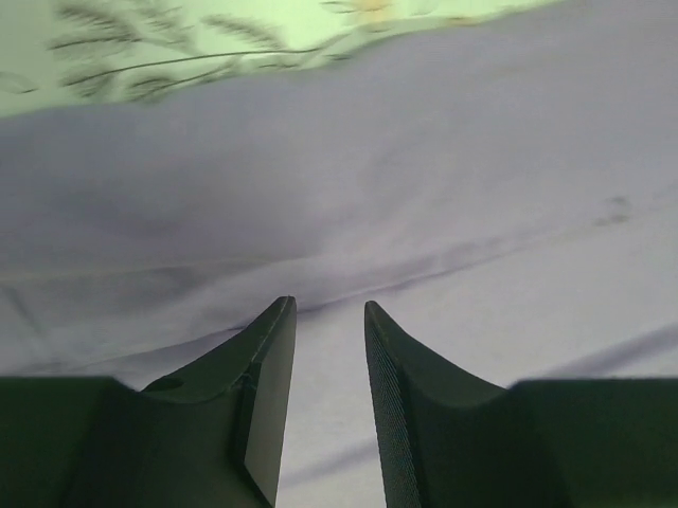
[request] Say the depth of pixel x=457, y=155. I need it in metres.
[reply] 0.182 m, roughly.
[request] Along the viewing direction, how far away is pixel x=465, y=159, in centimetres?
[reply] It's about 18.5 cm away.
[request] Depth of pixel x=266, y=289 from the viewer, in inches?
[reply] I'd estimate 7.2 in.
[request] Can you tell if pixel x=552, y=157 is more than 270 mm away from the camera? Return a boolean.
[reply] false
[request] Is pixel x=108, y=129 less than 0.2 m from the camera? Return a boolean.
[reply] true
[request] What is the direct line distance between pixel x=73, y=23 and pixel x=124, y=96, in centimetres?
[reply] Straight line: 2.2 cm.
